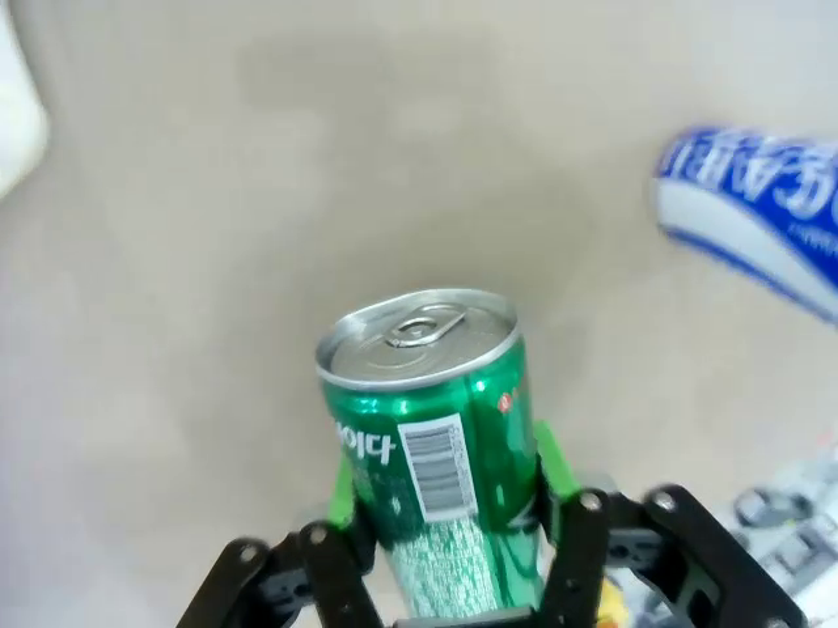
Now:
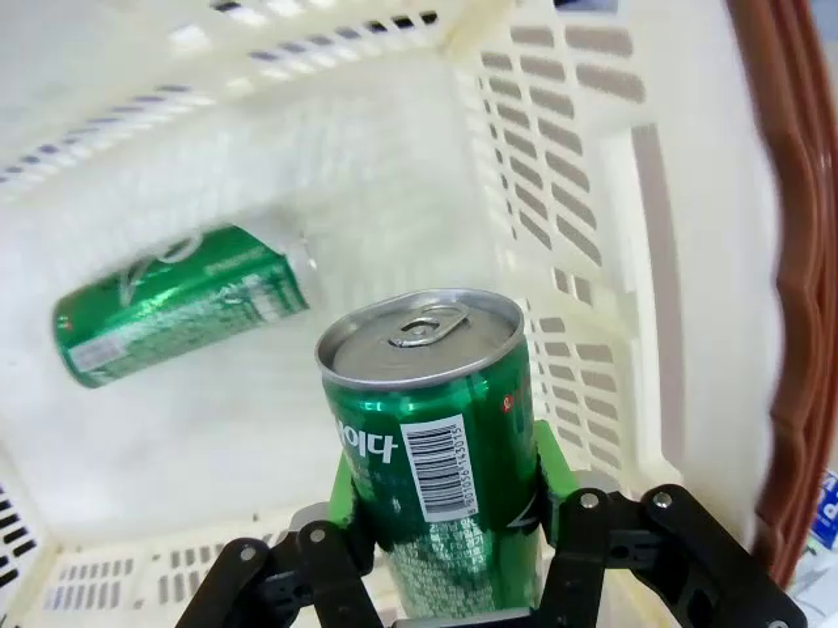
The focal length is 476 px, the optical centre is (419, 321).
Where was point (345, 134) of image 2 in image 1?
out of view
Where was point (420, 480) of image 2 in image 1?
moved
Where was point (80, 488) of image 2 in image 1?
out of view
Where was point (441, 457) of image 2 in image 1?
moved
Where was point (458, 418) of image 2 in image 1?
moved
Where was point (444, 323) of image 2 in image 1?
moved
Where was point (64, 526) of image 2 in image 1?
out of view
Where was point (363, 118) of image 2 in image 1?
out of view
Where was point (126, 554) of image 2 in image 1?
out of view
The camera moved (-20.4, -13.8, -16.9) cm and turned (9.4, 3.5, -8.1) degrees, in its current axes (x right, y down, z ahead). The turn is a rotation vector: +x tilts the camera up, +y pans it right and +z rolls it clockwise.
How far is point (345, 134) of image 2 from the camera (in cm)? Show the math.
In image 1: out of view, so can't triangulate
Depth ≈ 22.8 cm
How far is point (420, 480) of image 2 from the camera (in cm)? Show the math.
In image 1: it moved, so can't triangulate
Depth ≈ 9.9 cm
